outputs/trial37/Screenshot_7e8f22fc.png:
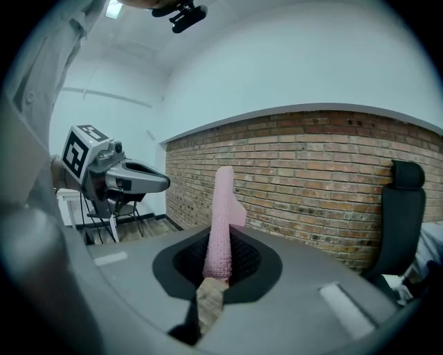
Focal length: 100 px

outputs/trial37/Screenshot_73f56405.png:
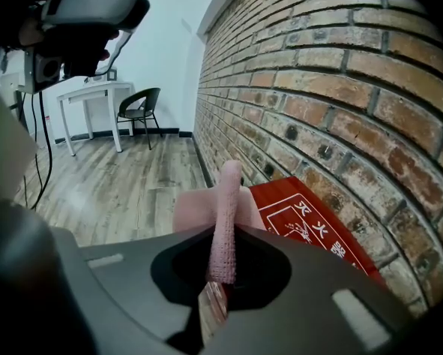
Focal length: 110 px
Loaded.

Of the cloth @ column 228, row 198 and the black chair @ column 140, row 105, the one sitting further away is the black chair.
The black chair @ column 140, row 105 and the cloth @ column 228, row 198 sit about 6 feet from each other.
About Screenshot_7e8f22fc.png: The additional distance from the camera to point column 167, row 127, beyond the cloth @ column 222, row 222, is 5 feet.
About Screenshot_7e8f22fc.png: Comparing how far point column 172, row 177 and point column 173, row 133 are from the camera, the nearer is point column 173, row 133.
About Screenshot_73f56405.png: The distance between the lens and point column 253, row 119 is 1 foot.
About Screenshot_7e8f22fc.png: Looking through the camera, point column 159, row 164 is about 6 feet away.
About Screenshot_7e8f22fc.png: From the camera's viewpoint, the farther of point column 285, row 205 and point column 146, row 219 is point column 146, row 219.
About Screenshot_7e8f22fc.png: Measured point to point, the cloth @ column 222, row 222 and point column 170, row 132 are 5 feet apart.
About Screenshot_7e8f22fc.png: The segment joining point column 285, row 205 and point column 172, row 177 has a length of 5 feet.
